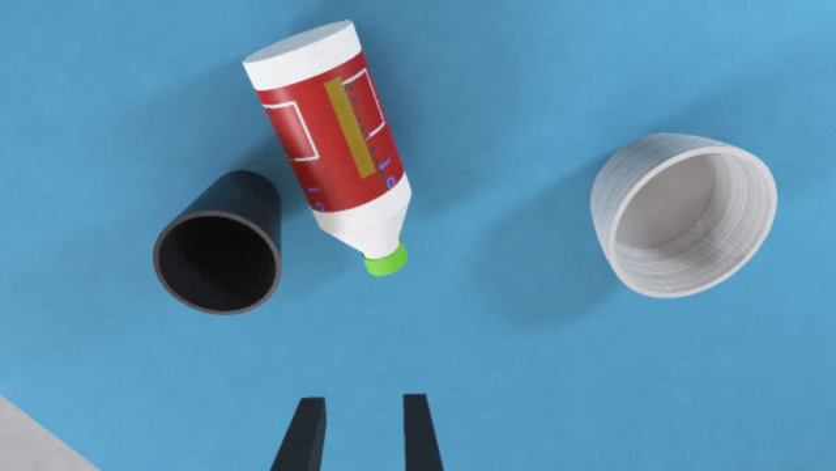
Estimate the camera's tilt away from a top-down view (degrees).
30 deg
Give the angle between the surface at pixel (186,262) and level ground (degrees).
83 deg
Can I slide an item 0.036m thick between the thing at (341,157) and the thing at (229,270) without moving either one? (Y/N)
N
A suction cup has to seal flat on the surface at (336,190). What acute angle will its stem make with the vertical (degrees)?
13 deg
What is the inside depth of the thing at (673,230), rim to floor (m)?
0.052m
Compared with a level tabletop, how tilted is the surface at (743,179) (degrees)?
81 deg
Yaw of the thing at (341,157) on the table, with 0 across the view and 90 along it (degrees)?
73 deg
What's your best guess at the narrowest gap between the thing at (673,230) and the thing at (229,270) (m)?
0.211m
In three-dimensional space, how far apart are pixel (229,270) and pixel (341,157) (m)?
0.117m
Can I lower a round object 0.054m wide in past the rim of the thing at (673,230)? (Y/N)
Y
